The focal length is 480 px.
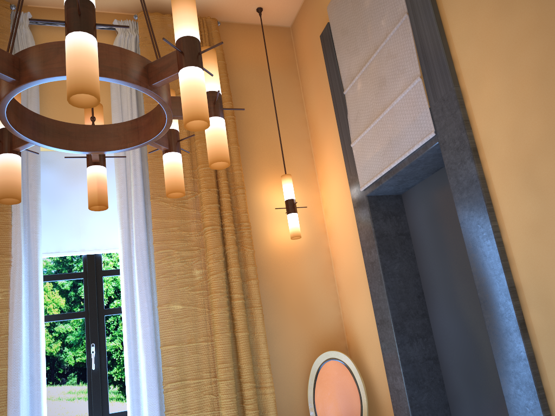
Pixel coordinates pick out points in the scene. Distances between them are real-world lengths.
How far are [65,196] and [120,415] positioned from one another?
1.71 meters

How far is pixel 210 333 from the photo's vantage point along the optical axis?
3.45 m

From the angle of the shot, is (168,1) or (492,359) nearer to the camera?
(492,359)

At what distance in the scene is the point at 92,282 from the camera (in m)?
3.67

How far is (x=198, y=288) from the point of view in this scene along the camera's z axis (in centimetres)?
352

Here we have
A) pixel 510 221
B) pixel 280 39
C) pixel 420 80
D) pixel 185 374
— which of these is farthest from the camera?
pixel 280 39

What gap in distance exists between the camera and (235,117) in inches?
157

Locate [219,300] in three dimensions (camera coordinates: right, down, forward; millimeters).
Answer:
(-415, 591, 3452)

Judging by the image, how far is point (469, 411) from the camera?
9.59ft

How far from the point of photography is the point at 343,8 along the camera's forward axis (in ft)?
11.8

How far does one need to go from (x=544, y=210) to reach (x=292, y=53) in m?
3.13

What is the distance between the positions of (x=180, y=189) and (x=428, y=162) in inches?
61.0

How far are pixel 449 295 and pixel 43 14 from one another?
382 cm

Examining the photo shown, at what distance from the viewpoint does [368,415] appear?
3.61 metres

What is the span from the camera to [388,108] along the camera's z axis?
9.94 feet

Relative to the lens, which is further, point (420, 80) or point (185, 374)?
point (185, 374)

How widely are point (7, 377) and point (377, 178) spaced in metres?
2.67

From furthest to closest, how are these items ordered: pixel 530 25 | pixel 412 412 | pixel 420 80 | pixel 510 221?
pixel 412 412 → pixel 420 80 → pixel 510 221 → pixel 530 25

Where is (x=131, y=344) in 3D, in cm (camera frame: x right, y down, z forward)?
(-100, 87, 332)

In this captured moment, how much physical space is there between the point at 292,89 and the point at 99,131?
2.65m

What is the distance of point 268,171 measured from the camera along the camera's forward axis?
13.6 ft

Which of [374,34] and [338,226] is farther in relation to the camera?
[338,226]

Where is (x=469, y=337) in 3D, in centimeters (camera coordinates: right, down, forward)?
(115, 72, 289)
